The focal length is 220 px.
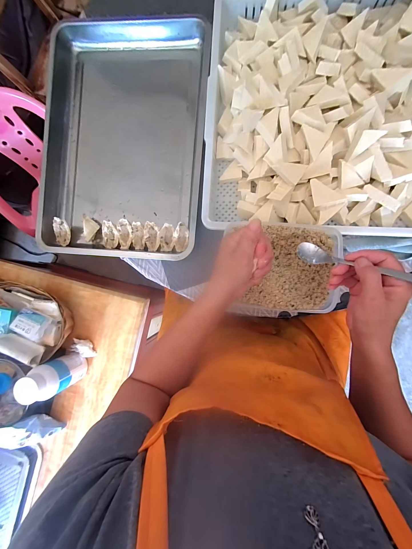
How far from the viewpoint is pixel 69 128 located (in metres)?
0.514

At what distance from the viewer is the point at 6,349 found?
1.778 feet

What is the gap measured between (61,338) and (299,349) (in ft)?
1.902

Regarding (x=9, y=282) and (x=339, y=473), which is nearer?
(x=339, y=473)

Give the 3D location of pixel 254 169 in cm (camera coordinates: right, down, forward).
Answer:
(9.3, -20.4, 43.1)

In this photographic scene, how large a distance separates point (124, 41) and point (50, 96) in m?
0.211

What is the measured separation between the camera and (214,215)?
47.6 cm

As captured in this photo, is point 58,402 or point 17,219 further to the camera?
point 17,219

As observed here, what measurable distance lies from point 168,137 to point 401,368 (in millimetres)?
1377

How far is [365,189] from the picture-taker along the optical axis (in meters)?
0.395

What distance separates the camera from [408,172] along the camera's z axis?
0.379m

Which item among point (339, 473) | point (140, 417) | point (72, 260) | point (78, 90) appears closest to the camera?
point (339, 473)

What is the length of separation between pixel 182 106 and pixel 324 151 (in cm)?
33.5

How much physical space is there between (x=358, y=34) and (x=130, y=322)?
0.787 metres

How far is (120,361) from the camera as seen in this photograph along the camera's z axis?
0.633 meters

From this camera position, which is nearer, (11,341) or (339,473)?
(339,473)

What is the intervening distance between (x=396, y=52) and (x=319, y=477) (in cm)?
65.8

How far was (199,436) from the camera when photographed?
0.215m

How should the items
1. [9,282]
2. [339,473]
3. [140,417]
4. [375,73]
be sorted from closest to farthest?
[339,473], [140,417], [375,73], [9,282]

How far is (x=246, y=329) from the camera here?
459mm

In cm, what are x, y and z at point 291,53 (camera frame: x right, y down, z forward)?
(15.3, -39.5, 39.7)

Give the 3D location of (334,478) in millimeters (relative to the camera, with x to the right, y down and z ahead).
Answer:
(108, 172, 187)

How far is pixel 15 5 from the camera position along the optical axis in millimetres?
922
